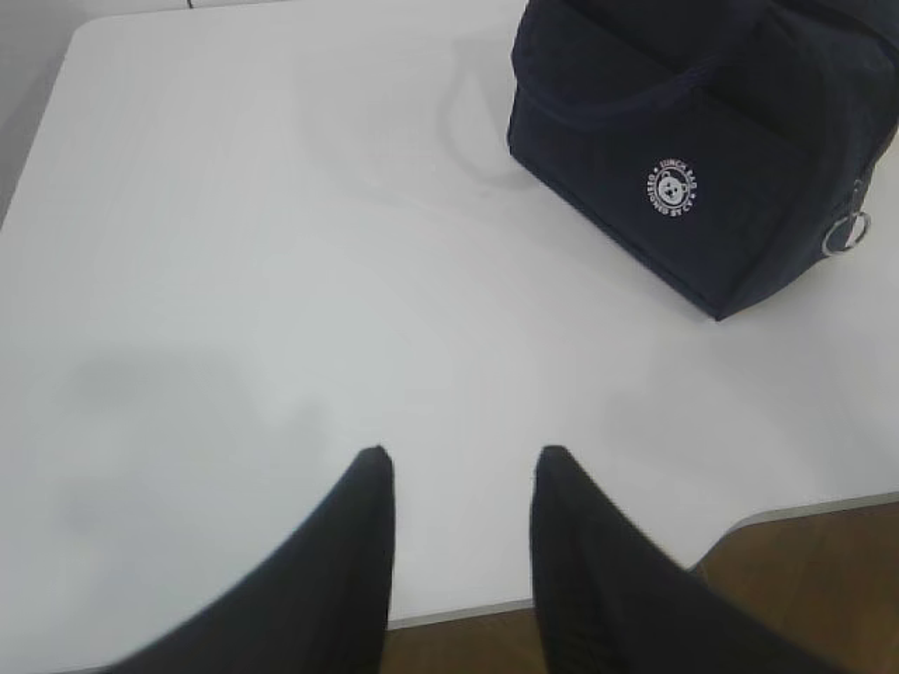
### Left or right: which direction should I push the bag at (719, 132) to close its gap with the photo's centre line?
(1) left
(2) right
1

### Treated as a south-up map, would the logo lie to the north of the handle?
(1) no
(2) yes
2

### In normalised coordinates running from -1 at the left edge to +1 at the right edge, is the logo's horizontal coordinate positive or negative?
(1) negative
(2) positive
2

